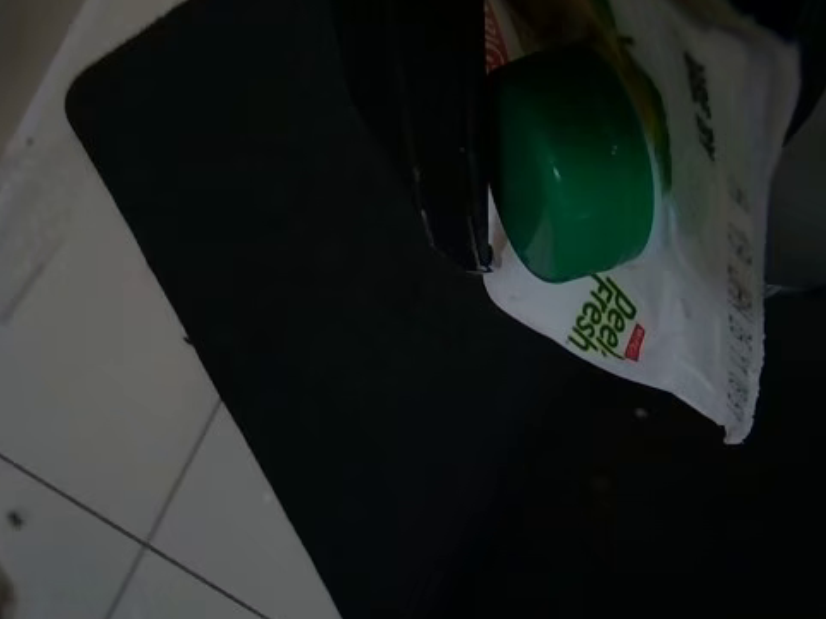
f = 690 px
1. width of the green cap near 574,163? In inches, please. Just the number.
0.8
2. Of the black mat near 389,431 and the Peel Fresh juice carton near 645,242, which sits deeper in the scene?
black mat
